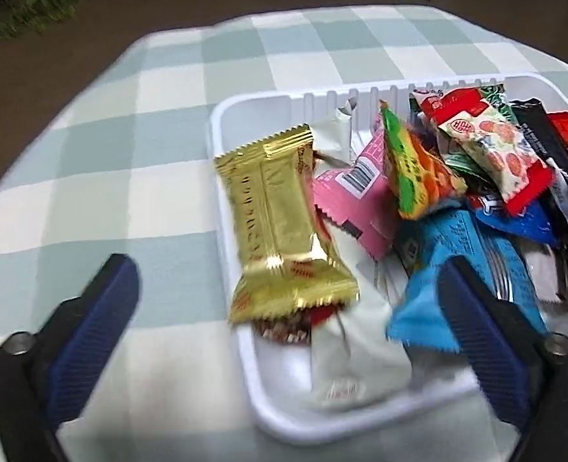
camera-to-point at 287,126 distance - 0.261 m
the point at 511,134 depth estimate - 0.189 m
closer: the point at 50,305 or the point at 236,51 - the point at 50,305
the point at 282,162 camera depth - 0.189 m
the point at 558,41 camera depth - 1.240 m
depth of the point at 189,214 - 0.232 m
